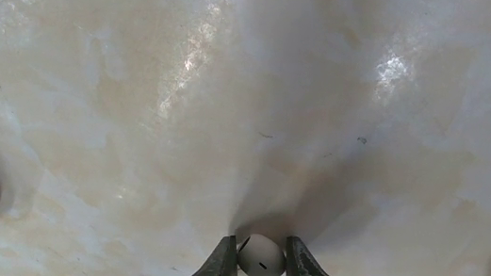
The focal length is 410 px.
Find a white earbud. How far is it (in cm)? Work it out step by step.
Position in the image: (262, 263)
Opposite edges: (246, 273), (275, 244)
Span in the image = sqrt((275 - 246)**2 + (273 - 244)**2) = 41 px
Real span ~ 1.4 cm
Distance from the camera = focal length * real span / span in the image = 410 * 1.4 / 41 = 14.0 cm
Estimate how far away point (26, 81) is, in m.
0.124
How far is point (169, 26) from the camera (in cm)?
11.0
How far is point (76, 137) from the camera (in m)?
0.133
